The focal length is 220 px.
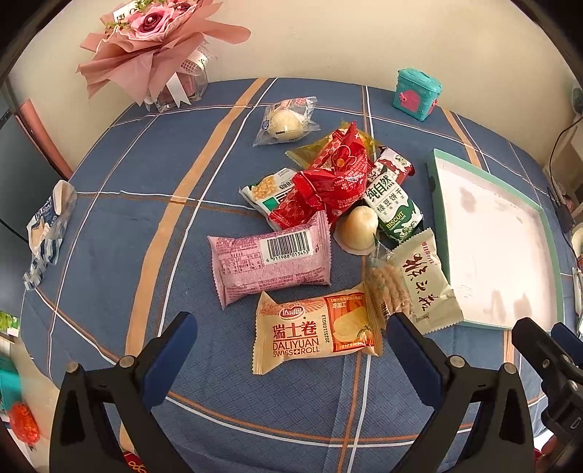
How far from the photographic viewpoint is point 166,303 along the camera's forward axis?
194mm

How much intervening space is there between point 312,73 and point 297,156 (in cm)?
34.7

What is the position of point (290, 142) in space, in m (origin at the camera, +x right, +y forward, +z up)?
(-0.001, 0.280, 0.146)

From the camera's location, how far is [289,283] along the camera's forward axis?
7.04 inches

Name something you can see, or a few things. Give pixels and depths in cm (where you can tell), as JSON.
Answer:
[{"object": "pink packet", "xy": [272, 262], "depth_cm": 17.1}, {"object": "green biscuit packet", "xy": [392, 207], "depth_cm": 19.4}, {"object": "glass vase", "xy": [195, 86]}, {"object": "beige packet", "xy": [425, 282], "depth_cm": 16.4}, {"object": "crumpled wrapper", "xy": [49, 229]}, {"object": "orange Swiss roll packet", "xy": [315, 333], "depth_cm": 15.0}]

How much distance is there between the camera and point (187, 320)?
91 mm

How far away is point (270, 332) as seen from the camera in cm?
15.1

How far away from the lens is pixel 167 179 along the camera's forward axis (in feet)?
0.867

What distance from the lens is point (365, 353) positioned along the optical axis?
0.529ft

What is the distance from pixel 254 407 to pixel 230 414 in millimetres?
24

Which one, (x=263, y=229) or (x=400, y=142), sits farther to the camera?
(x=400, y=142)

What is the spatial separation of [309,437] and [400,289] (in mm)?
145

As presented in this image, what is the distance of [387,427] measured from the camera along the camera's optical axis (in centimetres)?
13.8

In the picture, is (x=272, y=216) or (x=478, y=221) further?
(x=478, y=221)

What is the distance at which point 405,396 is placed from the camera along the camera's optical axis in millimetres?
150

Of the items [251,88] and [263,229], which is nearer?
[263,229]

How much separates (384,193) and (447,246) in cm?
8.3

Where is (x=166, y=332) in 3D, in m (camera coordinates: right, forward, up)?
(-0.053, 0.080, -0.035)
